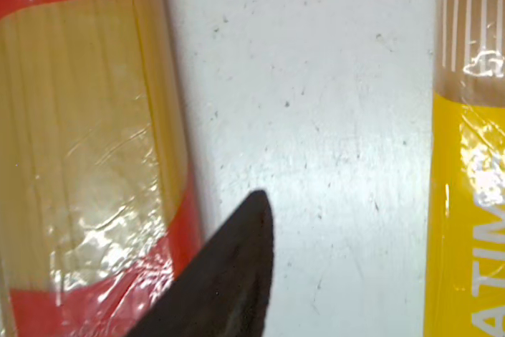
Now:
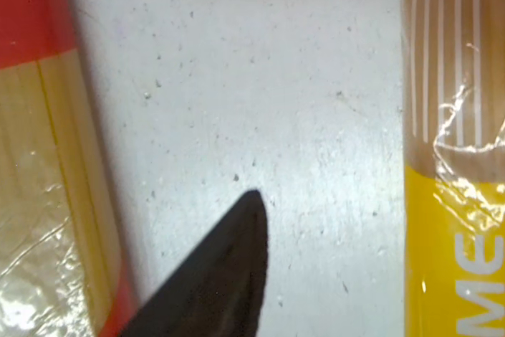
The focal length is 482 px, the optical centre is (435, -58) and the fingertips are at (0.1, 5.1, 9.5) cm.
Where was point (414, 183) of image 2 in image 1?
[442, 107]
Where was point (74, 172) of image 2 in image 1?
[156, 86]
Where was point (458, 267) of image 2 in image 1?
[477, 180]
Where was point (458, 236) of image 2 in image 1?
[477, 154]
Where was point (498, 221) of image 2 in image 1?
out of view
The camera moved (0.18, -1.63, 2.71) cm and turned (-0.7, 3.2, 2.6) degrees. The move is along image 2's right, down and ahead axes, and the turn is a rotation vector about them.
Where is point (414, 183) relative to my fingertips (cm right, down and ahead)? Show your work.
Match in image 1: (442, 107)
Lens distortion: small
Without the rotation = (442, 107) rotated by (0.7, -3.2, -2.6) degrees = (422, 101)
Parallax in y = 101 - 183 = -82 px
Pixels from centre = 101 - (-58) = 159 px
Depth = (focal length * move down - pixels from centre * move ahead) / parallax = (482 * (-1.63) - 159 * 2.71) / (-82) = (-785.66 - 430.89) / (-82) = -1216.55 / (-82) = 14.8 cm
Right of the camera ≈ -0.6 cm
Down from the camera ≈ 7.0 cm
Offset = (right, down, depth) - fingertips = (-0.6, 7.0, 14.8) - (0.1, 5.1, 9.5) = (-0.7, 1.9, 5.3) cm
Between the fingers? no
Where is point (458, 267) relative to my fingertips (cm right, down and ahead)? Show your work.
Match in image 1: (477, 180)
Lens distortion: small
Without the rotation = (477, 180) rotated by (0.7, -3.2, -2.6) degrees = (460, 170)
Parallax in y = 170 - 267 = -97 px
Pixels from centre = 170 - (-58) = 228 px
Depth = (focal length * move down - pixels from centre * move ahead) / parallax = (482 * (-1.63) - 228 * 2.71) / (-97) = (-785.66 - 617.88) / (-97) = -1403.54 / (-97) = 14.5 cm
Right of the camera ≈ 0.7 cm
Down from the camera ≈ 9.2 cm
Offset = (right, down, depth) - fingertips = (0.7, 9.2, 14.5) - (0.1, 5.1, 9.5) = (0.6, 4.1, 5.0) cm
Between the fingers? no
